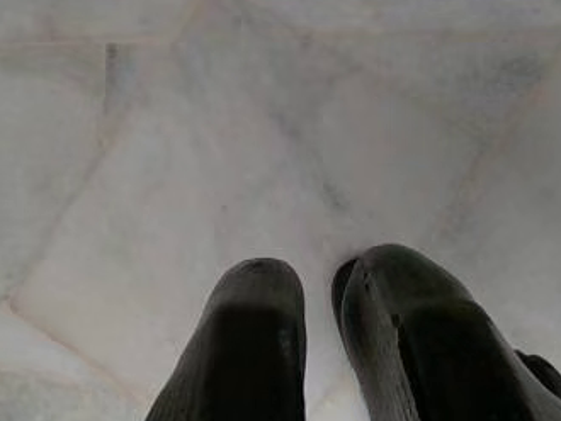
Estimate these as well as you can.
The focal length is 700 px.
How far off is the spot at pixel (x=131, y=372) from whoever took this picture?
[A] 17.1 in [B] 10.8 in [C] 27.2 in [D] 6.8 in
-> C
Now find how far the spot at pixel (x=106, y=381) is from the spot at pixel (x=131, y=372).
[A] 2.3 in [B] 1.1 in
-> B
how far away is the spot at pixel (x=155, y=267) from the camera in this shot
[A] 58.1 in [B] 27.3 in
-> B
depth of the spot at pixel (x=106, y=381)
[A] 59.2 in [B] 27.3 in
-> B
